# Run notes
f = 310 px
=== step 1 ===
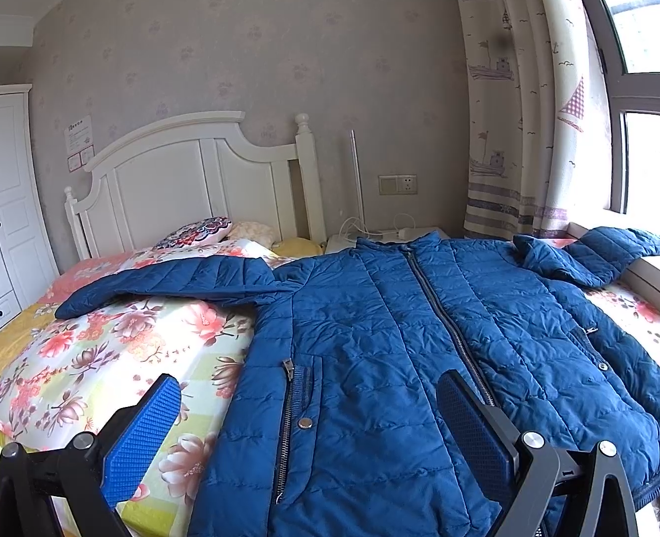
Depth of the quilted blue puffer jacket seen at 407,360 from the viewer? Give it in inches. 12.2 in
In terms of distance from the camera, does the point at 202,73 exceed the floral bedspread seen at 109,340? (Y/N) Y
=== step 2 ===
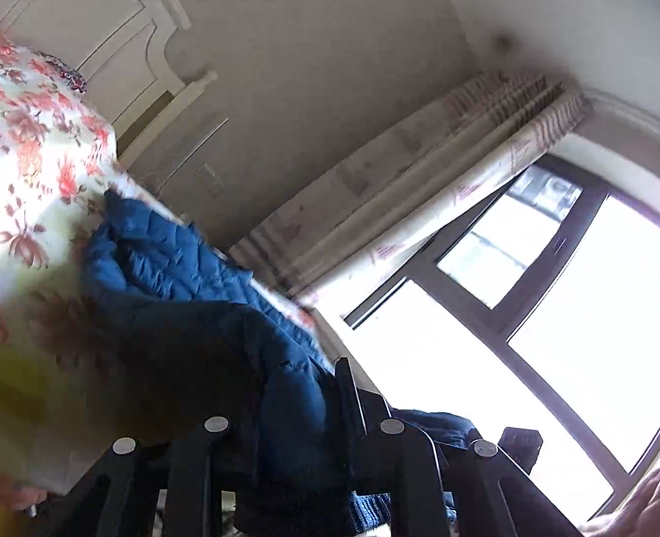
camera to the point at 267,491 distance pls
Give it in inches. 2.7 in
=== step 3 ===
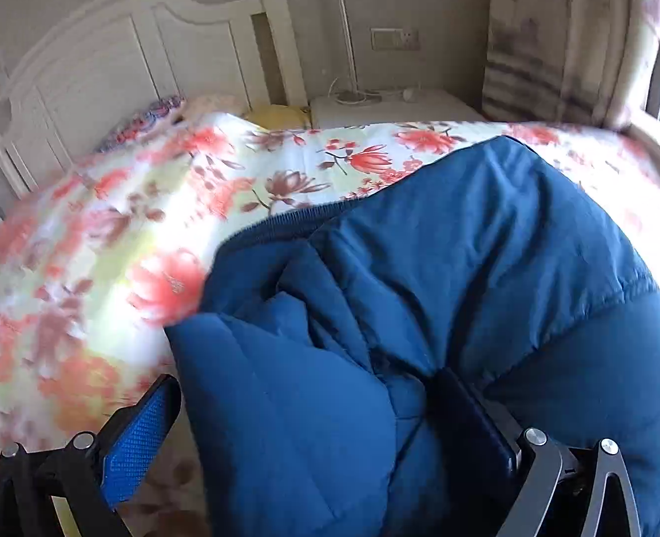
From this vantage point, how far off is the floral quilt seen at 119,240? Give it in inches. 8.6 in
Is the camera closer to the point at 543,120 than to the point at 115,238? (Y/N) N
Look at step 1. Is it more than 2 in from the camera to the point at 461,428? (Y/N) Y
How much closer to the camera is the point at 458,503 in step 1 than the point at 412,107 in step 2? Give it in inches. 57.8 in
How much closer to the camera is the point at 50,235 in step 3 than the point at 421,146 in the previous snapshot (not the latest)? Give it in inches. 44.7 in
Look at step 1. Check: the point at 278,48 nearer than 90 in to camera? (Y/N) Y
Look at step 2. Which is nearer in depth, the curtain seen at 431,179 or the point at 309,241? the curtain seen at 431,179
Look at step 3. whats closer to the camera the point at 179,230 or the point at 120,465 the point at 120,465
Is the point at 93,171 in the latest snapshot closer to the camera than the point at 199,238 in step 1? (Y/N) Y
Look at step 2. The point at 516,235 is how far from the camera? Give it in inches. 50.5 in
